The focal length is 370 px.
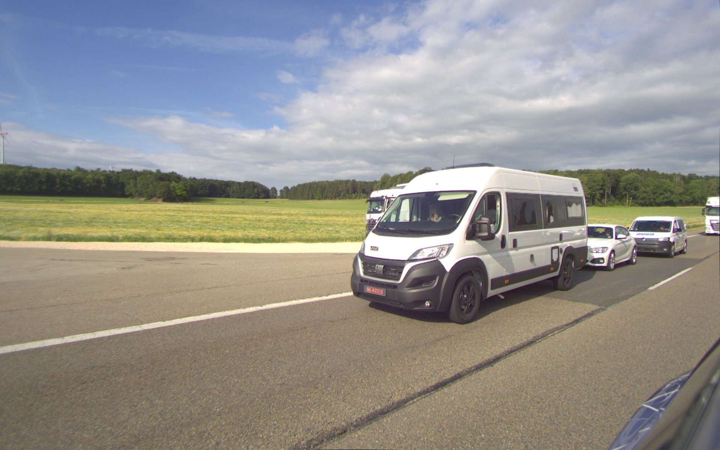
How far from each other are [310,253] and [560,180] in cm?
1094

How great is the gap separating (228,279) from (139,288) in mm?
1945

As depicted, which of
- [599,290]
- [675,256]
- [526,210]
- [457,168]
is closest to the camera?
[457,168]

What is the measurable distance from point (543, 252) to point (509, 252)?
4.42 feet

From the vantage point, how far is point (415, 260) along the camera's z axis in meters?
5.43

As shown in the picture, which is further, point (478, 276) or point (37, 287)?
point (37, 287)

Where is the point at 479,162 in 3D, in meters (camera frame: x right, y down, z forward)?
(2.30, -1.03, 6.86)

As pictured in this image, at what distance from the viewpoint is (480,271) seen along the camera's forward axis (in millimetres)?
5840

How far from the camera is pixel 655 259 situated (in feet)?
47.3

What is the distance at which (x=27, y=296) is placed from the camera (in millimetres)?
7216

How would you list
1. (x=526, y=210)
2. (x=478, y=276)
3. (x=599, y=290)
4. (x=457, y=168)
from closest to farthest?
(x=478, y=276), (x=457, y=168), (x=526, y=210), (x=599, y=290)

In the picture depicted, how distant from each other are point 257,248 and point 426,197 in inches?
557

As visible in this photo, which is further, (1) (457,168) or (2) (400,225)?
(1) (457,168)

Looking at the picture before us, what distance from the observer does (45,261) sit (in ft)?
42.9

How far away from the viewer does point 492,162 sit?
7005mm

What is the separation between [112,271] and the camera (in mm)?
10740

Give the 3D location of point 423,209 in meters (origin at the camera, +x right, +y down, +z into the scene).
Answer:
(1.43, -0.21, 7.72)

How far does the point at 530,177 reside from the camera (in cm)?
707

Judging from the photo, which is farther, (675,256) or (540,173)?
(675,256)

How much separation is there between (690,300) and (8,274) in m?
15.9

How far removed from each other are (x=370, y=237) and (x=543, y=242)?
138 inches

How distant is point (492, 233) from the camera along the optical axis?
19.8 ft

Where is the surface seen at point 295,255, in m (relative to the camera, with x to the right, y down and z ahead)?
(-2.49, 1.39, 15.58)
